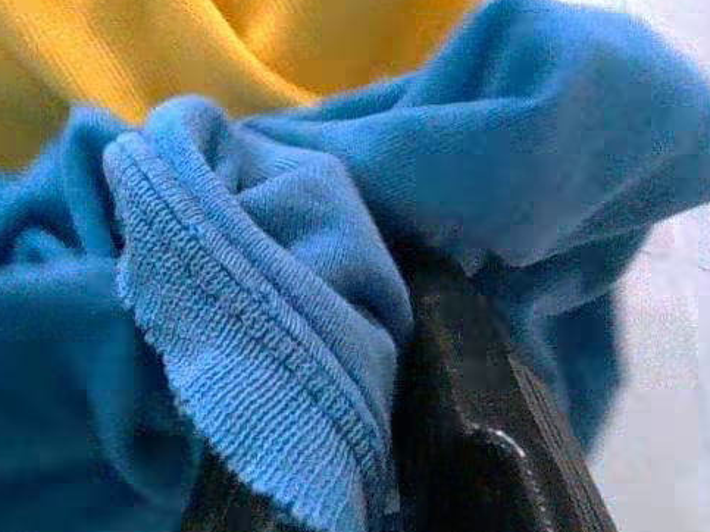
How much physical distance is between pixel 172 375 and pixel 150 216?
0.02 meters

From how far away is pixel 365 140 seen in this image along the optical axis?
7.8cm

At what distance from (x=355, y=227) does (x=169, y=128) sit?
24 millimetres

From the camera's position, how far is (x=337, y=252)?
0.07 meters

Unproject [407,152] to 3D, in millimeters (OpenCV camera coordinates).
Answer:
(6, -14, 76)

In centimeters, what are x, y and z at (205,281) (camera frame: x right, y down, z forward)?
(-1.5, 0.2, 6.1)

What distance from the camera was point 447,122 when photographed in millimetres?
74

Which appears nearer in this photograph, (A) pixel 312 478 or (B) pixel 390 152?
(A) pixel 312 478

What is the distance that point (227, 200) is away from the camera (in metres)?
0.06

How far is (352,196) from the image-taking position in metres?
0.07

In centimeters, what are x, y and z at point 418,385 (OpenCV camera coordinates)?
(0.7, 1.3, 6.7)

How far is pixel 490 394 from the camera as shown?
0.207 feet

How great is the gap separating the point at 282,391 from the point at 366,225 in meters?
0.02

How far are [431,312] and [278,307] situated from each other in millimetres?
21

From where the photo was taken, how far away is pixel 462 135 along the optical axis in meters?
0.07

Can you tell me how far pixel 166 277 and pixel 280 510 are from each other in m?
0.03

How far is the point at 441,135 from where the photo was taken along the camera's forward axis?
0.07m

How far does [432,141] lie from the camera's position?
0.245 ft
